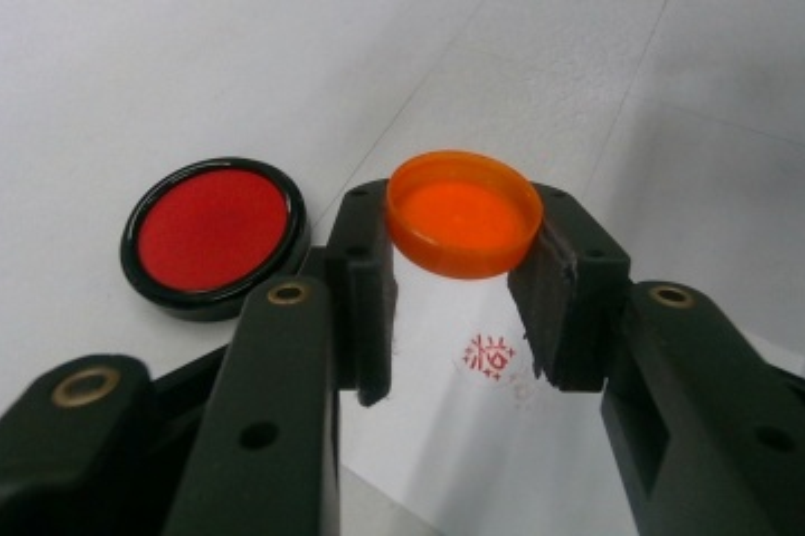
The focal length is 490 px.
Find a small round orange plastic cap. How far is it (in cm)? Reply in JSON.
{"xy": [468, 217], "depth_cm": 7.8}
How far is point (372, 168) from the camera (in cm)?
21.0
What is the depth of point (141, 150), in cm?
22.0
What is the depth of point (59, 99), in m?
0.24
